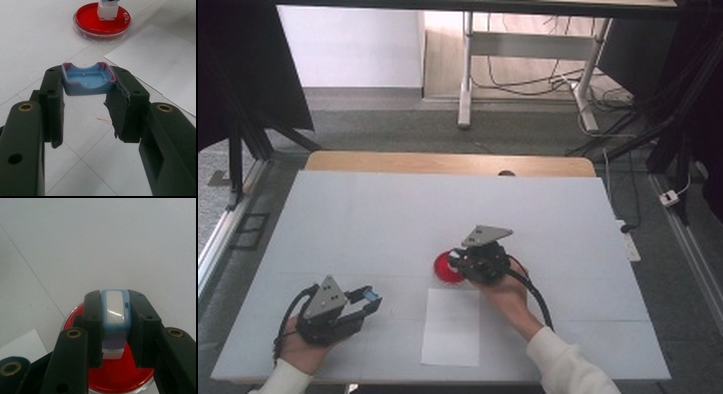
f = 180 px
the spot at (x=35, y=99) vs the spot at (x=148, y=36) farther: the spot at (x=148, y=36)
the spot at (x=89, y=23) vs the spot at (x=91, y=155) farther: the spot at (x=89, y=23)
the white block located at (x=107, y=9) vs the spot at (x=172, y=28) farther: the spot at (x=172, y=28)
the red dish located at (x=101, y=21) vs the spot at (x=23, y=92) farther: the red dish located at (x=101, y=21)
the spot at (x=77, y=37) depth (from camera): 238 millimeters
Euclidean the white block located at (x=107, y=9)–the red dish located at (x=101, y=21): 17 millimeters
